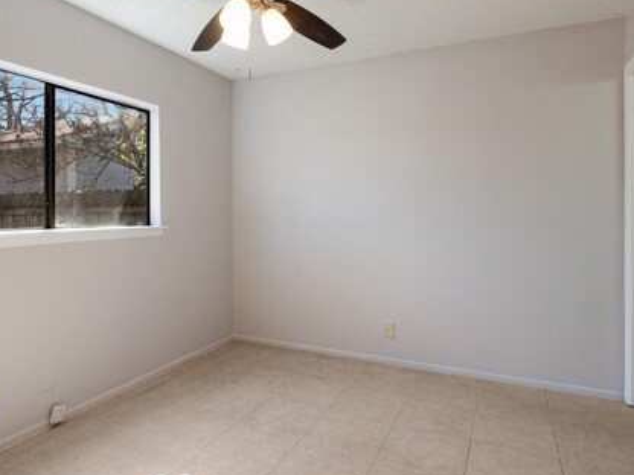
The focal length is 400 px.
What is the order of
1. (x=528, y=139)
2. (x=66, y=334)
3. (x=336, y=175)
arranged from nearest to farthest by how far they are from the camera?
(x=66, y=334) < (x=528, y=139) < (x=336, y=175)

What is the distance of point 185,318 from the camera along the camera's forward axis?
133 inches

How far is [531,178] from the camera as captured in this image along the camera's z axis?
9.47 ft

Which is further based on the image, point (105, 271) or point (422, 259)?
point (422, 259)

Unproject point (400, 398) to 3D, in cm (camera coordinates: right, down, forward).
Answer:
(55, 107, 279)

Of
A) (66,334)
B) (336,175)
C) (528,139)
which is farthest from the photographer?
(336,175)

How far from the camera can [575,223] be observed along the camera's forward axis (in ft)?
9.21

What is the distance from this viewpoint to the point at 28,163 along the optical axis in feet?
7.53

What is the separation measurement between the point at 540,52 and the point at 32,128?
3.38m

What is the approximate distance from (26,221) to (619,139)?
12.3ft

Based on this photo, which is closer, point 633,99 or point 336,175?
point 633,99

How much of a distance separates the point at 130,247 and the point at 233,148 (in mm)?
1495

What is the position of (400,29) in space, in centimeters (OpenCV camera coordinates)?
(58, -146, 273)

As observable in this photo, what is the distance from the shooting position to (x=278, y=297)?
149 inches

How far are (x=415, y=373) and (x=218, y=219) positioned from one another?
2.14m

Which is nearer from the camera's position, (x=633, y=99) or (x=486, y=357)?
(x=633, y=99)

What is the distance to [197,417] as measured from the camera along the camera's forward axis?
250 centimetres

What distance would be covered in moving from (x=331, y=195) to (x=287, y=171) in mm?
499

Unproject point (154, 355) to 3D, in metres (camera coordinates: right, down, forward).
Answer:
(-1.24, 0.89, 3.08)

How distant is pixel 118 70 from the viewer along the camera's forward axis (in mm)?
2642

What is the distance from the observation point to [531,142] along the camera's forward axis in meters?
2.87

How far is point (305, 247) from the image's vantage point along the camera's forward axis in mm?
3644

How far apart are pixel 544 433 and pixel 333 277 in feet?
5.91
